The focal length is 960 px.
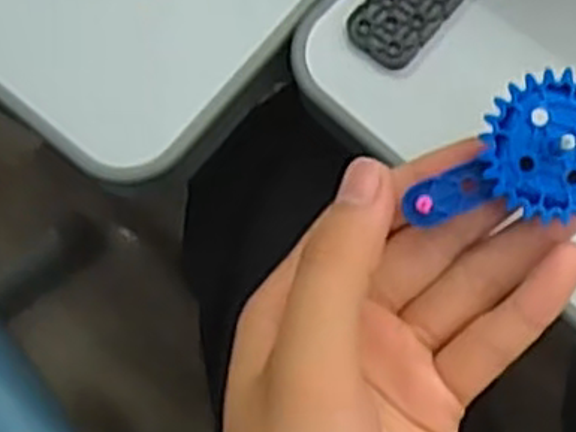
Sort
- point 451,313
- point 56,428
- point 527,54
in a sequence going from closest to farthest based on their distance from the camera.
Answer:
point 451,313
point 527,54
point 56,428

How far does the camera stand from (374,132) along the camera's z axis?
315mm

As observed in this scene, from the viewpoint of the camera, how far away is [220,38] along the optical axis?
13.40 inches

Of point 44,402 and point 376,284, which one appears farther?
point 44,402

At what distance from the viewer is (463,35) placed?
0.323m

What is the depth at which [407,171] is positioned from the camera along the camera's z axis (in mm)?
266

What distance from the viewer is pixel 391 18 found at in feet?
1.058

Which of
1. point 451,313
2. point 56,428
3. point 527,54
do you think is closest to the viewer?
point 451,313

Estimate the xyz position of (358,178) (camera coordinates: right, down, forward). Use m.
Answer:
(0.019, -0.010, 0.251)

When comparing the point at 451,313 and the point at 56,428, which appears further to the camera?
the point at 56,428

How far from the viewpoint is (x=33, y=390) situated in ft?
2.094

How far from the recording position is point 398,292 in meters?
0.273

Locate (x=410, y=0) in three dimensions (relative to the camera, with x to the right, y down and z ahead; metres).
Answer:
(0.042, -0.073, 0.324)

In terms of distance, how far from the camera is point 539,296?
0.250m

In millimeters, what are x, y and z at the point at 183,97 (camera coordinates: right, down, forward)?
(-35, -40, 336)

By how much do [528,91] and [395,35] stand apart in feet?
0.284

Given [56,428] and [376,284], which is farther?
[56,428]

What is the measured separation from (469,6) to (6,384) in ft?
1.395

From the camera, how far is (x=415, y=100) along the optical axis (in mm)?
318

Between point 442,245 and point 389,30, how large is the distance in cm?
8.8

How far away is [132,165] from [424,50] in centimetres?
10.5

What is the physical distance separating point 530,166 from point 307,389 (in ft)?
0.265

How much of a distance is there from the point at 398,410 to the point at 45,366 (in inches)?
31.13
